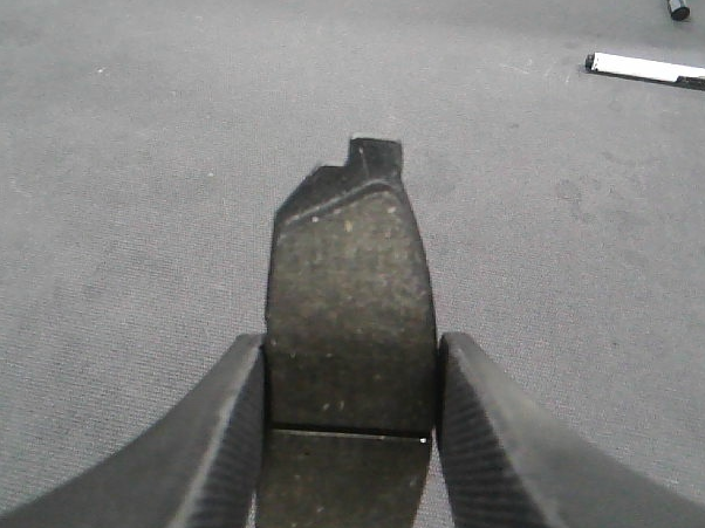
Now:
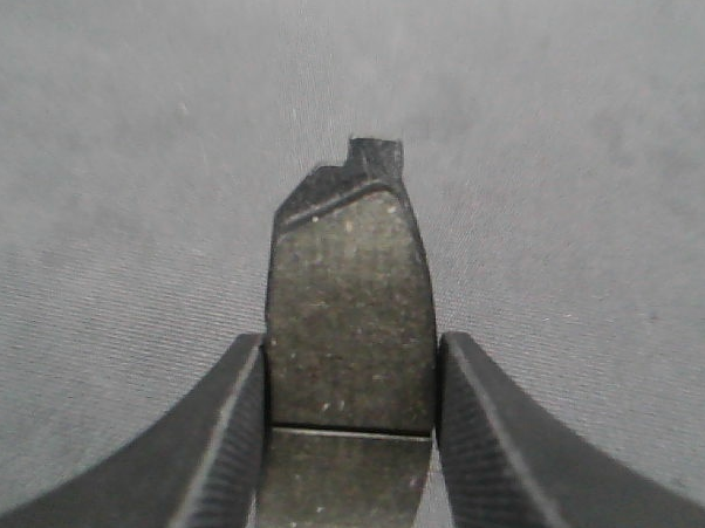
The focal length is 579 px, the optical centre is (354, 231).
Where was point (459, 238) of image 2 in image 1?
[444, 277]
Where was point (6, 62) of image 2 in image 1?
[60, 136]
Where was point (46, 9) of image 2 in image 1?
[95, 97]
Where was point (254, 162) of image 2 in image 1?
[269, 215]
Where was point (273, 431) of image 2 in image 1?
moved
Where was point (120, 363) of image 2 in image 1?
[148, 377]
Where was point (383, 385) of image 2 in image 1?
moved
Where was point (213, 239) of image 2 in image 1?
[232, 276]
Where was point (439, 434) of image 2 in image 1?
on the gripper
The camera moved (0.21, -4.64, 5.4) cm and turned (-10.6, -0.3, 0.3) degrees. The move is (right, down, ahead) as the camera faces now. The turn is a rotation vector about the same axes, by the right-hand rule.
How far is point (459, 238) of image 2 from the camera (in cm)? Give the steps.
In image 1: (444, 277)
Lens distortion: small
Without the rotation = (444, 277) rotated by (10.6, 0.3, -0.3) degrees = (447, 169)
Disparity in y = 169 - 238 = -69 px
Pixels from centre = 169 - 231 = -62 px
Depth = (focal length * move down - pixels from centre * move ahead) / disparity = (579 * (-4.64) - (-62) * 5.4) / (-69) = (-2686.56 - (-334.8)) / (-69) = -2351.76 / (-69) = 34.1 cm
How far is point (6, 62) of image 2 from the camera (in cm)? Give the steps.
In image 1: (60, 136)
Lens distortion: small
Without the rotation = (60, 136) rotated by (10.6, 0.3, -0.3) degrees = (49, 23)
Disparity in x = 49 - 6 = 43 px
Pixels from centre = 49 - 354 = -305 px
Depth = (focal length * move right - pixels from centre * move ahead) / disparity = (579 * 0.21 - (-305) * 5.4) / 43 = (121.59 - (-1647)) / 43 = 1768.59 / 43 = 41.1 cm
